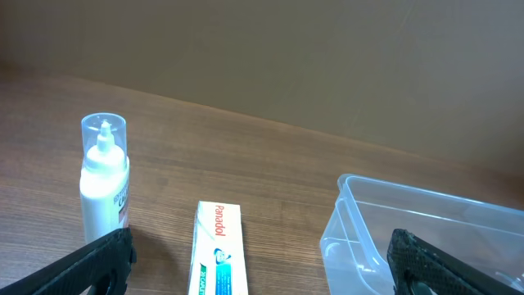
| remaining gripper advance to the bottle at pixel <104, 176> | 9.8 cm |
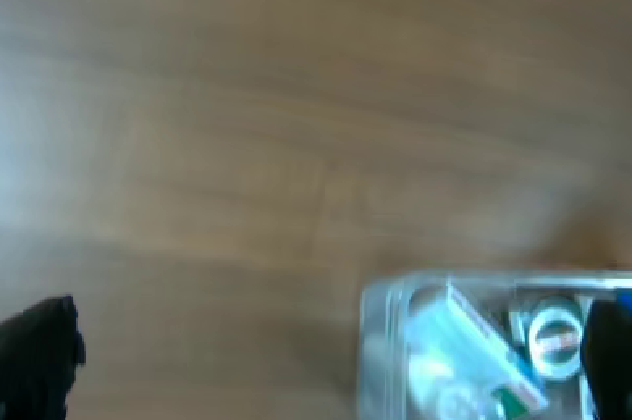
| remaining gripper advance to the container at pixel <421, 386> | 21.8 cm |
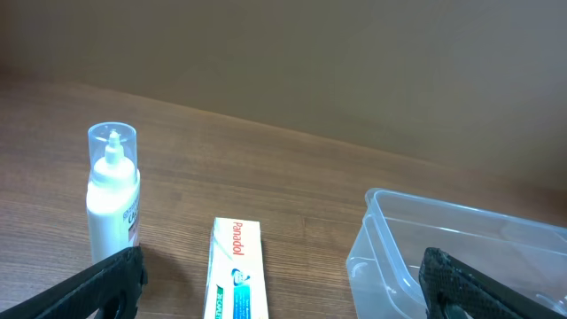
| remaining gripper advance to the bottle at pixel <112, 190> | 9.8 cm |
